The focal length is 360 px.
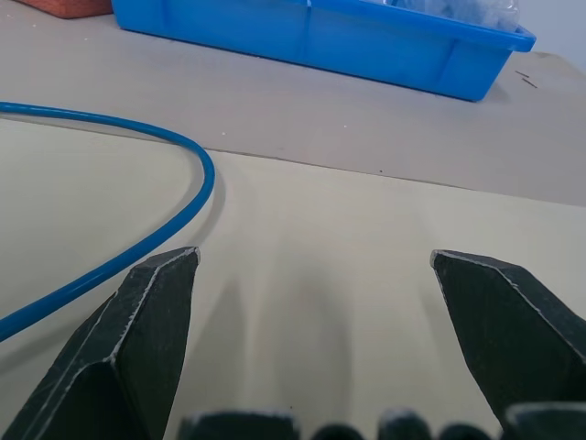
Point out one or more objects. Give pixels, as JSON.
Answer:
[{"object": "cable", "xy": [194, 204]}]

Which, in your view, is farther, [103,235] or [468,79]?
[468,79]

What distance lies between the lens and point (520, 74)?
433 mm

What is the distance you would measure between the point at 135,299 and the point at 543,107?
40.9cm

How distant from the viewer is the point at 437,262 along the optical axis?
98mm

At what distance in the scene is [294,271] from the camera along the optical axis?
0.448 ft

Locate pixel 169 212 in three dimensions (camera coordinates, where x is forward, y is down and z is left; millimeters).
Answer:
(148, -3, 49)

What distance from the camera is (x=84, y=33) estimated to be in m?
0.29

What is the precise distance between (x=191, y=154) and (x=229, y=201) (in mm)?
39

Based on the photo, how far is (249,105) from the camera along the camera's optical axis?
0.770 feet

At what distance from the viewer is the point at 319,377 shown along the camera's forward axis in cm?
10.8

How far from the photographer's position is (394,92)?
30.1cm

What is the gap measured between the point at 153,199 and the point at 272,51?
0.679 feet

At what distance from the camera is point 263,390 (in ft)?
0.34

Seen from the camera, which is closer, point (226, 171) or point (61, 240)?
point (61, 240)

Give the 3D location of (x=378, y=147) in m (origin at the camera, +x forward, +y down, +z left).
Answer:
(0.222, -0.045, -0.055)

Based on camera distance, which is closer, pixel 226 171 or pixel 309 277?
pixel 309 277

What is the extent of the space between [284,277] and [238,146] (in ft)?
0.29
